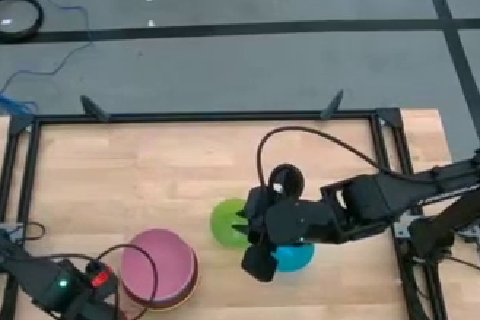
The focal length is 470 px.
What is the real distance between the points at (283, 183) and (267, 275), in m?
0.150
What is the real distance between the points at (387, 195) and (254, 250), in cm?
21.0
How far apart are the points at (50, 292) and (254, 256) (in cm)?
31.4
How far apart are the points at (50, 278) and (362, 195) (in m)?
0.470
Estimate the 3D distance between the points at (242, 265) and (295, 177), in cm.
17.4
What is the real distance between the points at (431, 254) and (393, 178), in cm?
37.0
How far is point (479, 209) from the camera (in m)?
0.759
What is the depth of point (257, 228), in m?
0.681
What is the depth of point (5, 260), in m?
0.681
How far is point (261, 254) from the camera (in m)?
0.710
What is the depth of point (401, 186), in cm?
62.8
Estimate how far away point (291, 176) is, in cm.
76.4
